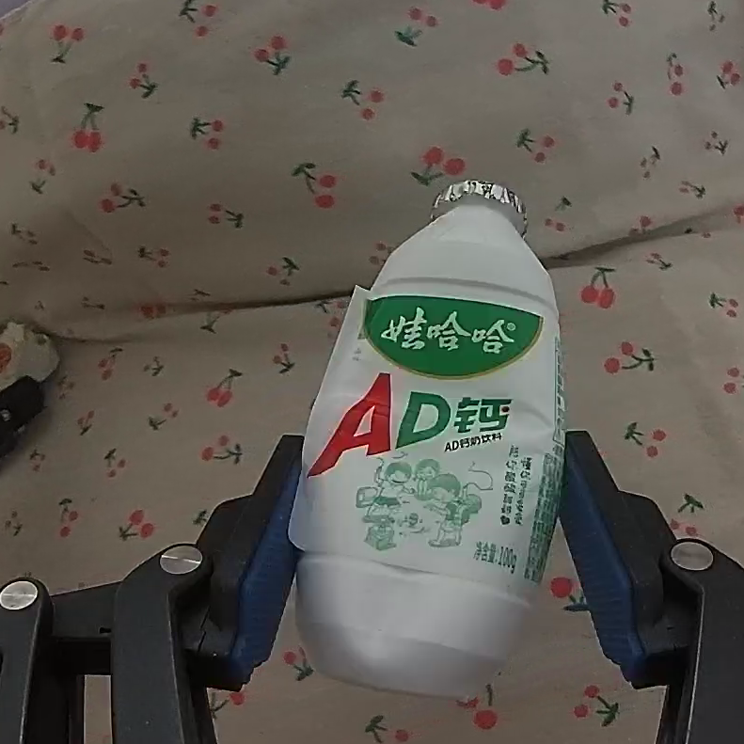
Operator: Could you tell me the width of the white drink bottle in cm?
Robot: ~5.1 cm.
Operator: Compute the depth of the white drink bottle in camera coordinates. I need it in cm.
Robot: ~9.8 cm.
